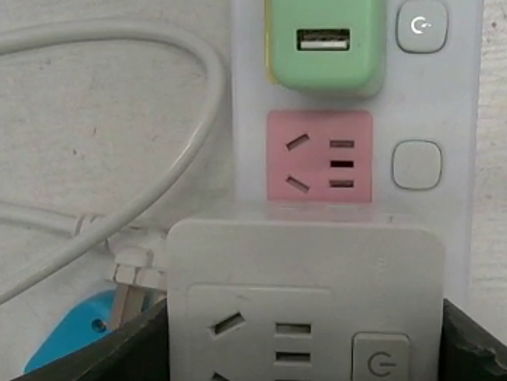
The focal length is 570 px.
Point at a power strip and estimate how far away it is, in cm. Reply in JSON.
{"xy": [417, 122], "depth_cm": 17.8}
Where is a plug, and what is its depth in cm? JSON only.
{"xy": [305, 306], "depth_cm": 11.8}
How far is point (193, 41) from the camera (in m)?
0.205
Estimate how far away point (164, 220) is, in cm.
22.2
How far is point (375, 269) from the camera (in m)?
0.116
